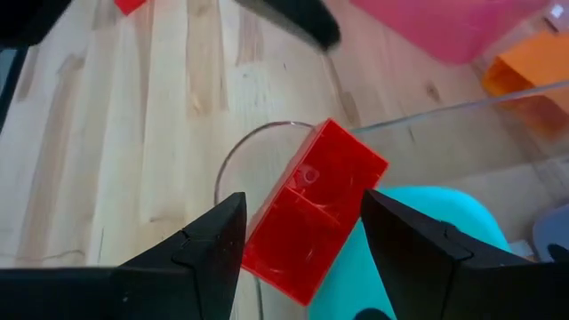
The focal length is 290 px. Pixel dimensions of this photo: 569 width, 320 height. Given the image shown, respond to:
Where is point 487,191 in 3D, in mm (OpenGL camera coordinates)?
(136, -22, -192)

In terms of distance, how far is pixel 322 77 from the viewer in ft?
0.84

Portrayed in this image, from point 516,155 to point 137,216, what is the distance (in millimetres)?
290

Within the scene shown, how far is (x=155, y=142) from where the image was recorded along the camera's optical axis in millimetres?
268

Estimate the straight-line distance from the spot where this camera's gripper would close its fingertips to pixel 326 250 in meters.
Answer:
0.02

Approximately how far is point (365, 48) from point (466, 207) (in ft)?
0.61

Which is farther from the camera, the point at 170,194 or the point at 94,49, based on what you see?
the point at 94,49

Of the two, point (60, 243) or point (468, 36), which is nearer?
point (468, 36)

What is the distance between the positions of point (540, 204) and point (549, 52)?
0.11 meters

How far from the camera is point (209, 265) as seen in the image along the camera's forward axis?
0.07 m

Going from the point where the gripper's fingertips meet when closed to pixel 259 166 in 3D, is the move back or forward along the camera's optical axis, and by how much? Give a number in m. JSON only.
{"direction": "forward", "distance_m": 0.126}

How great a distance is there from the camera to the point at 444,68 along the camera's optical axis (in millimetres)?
234

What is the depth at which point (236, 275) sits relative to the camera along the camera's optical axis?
0.09m

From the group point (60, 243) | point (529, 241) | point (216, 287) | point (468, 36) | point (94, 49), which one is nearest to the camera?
point (216, 287)

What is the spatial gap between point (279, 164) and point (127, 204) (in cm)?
13.6

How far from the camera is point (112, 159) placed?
27.1 centimetres

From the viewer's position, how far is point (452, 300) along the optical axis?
0.06 m

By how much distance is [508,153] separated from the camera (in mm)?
199

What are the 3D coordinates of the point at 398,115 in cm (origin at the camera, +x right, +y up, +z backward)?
(9.0, 3.4, -22.7)

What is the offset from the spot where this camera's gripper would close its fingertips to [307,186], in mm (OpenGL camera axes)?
(-1, 7, -13)

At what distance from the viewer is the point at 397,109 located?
0.751 feet

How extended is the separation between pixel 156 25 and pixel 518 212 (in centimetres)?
38.3

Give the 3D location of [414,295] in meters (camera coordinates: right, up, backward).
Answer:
(0.034, -0.035, -0.074)

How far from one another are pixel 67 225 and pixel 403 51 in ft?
1.08

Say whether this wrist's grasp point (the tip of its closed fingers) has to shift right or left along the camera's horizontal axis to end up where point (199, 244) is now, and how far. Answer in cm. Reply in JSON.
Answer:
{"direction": "left", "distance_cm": 3.0}

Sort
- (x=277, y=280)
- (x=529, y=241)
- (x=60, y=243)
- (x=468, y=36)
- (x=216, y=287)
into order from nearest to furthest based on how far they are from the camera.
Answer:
(x=216, y=287) → (x=277, y=280) → (x=529, y=241) → (x=468, y=36) → (x=60, y=243)

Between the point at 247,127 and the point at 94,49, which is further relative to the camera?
the point at 94,49
